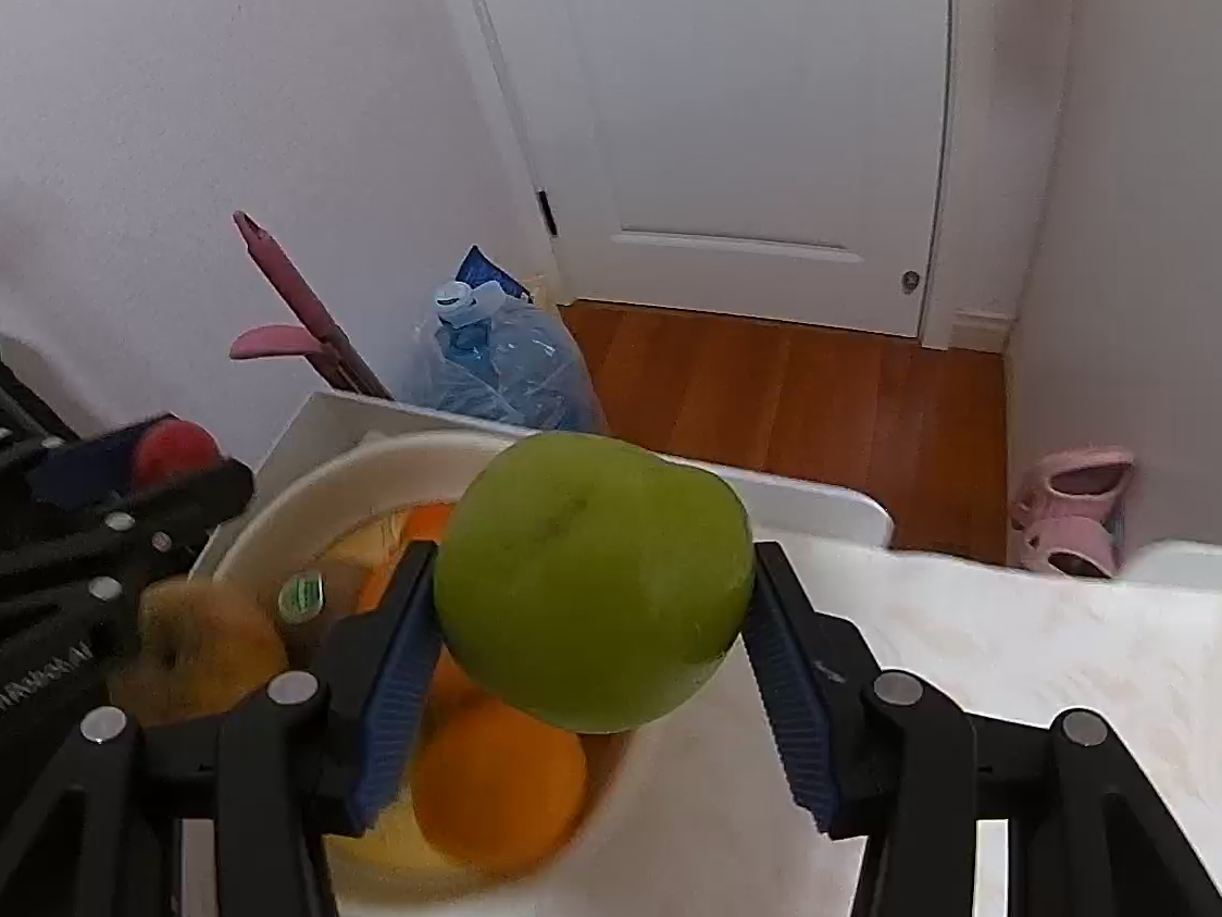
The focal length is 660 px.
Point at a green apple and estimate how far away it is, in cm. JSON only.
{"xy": [596, 568], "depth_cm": 9.1}
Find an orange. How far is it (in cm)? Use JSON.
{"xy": [499, 783], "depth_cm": 15.2}
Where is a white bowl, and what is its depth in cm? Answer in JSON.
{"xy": [384, 474], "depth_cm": 26.3}
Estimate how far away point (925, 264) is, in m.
1.043
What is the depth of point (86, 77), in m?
0.499
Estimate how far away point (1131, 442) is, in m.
0.475
